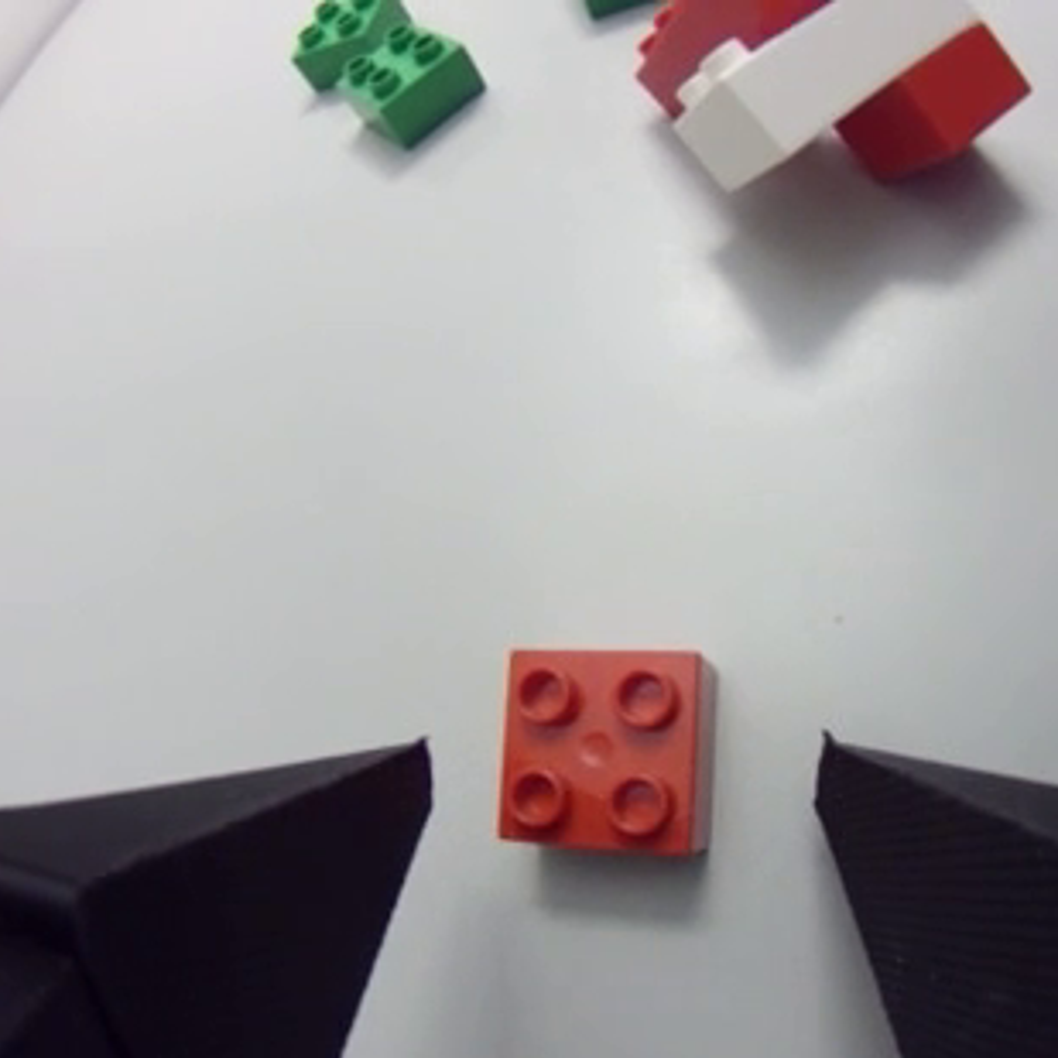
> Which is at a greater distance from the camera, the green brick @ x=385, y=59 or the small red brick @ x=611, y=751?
the green brick
